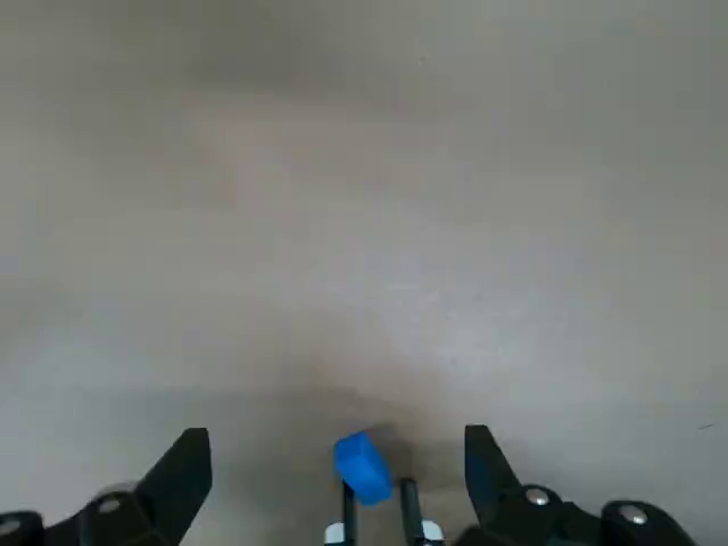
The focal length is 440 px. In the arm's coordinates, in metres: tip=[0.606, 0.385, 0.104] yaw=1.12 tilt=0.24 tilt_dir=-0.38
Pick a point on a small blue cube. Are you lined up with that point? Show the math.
Small blue cube: pixel (360, 463)
Going straight down, the gripper lands at: (347, 310)
Offset right in the image: about 0.005 m
Offset up in the image: about -0.086 m
Image right, in the arm's axes = (cos(yaw), sin(yaw)) = (cos(1.12), sin(1.12)) = (0.436, 0.900)
Image up, in the arm's axes = (-sin(yaw), cos(yaw)) = (-0.900, 0.436)
Move = offset right * image right + offset up * image up = 0.005 * (0.436, 0.900) + (-0.086) * (-0.900, 0.436) = (0.080, -0.033) m
Goal = tip + move = (0.606, 0.385) + (0.080, -0.033) = (0.686, 0.352) m
Distance to move = sqrt(0.080^2 + (-0.033)^2) = 0.087 m
Lined up (within 0.02 m)? 0.087 >= 0.02, so no
